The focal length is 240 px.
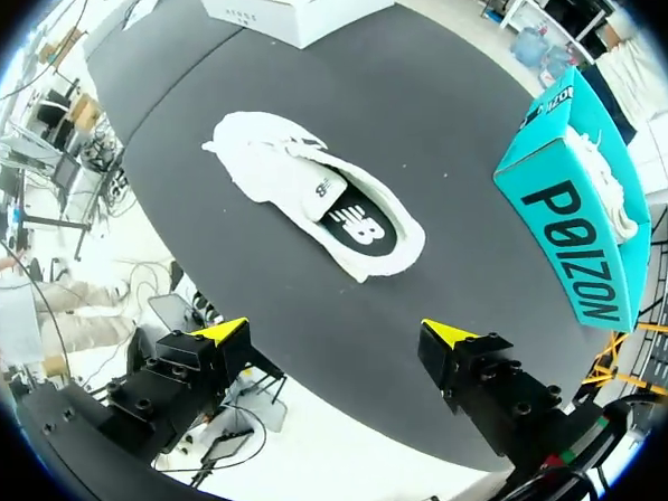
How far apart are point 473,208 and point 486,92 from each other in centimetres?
24.4

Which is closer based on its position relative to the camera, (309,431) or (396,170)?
(396,170)

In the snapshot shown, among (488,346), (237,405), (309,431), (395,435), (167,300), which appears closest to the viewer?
(488,346)

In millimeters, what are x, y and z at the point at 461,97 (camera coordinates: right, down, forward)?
(216, -256, 296)

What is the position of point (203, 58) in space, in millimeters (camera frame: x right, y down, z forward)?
(-277, -396, 313)

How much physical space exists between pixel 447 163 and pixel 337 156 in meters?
0.157

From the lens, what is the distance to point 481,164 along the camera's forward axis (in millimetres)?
293

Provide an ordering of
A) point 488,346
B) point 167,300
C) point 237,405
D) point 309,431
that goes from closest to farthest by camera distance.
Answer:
point 488,346, point 237,405, point 167,300, point 309,431

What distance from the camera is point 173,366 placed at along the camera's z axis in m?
0.066

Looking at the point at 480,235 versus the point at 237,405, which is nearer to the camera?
the point at 480,235

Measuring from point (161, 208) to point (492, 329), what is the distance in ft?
1.815

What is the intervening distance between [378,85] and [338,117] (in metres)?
0.093

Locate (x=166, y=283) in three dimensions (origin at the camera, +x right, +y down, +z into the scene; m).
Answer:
(-0.942, 0.196, 1.081)

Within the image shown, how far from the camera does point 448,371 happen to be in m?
0.074

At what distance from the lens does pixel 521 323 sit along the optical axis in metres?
0.285

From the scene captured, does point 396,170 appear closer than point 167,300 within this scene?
Yes

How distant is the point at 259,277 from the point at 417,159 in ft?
0.880

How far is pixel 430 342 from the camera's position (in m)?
0.096

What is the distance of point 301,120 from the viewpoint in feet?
0.991

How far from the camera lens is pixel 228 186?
0.992ft

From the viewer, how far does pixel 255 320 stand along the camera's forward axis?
0.977ft

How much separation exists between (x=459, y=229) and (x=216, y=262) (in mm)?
338

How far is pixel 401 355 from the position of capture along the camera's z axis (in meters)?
0.291
